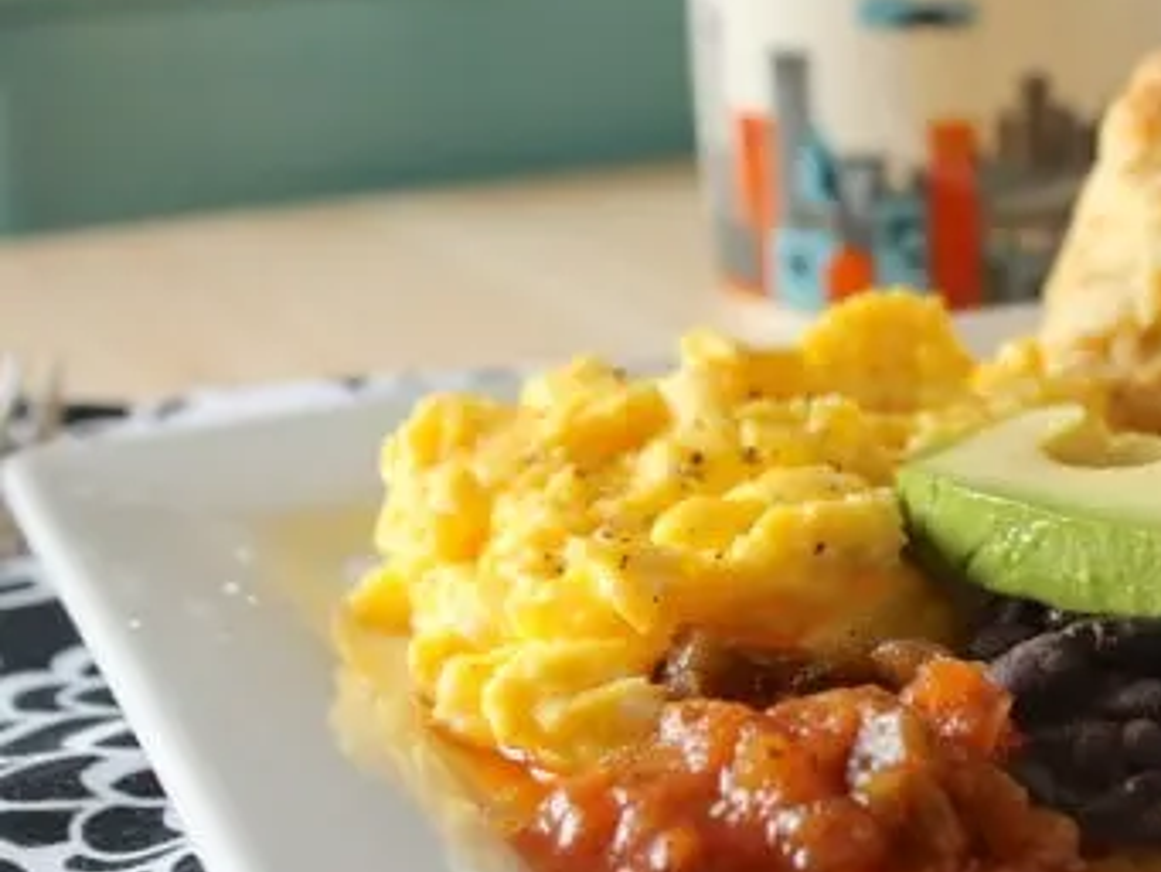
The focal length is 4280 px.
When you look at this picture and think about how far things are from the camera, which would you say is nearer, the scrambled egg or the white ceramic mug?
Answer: the scrambled egg
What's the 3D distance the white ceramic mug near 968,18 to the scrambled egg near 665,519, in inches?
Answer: 7.5 inches
